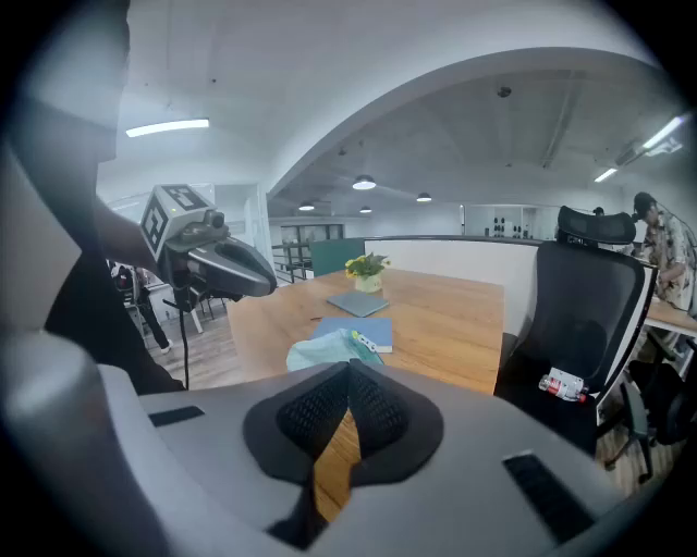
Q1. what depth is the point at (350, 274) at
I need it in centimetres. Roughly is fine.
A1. Roughly 78cm

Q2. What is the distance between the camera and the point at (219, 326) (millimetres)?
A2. Roughly 2041mm

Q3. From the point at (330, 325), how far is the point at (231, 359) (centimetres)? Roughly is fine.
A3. Roughly 168cm

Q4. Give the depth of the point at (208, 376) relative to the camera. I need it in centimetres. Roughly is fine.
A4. Roughly 113cm

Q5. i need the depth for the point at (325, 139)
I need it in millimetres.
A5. Roughly 1531mm

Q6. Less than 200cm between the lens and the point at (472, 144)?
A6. No

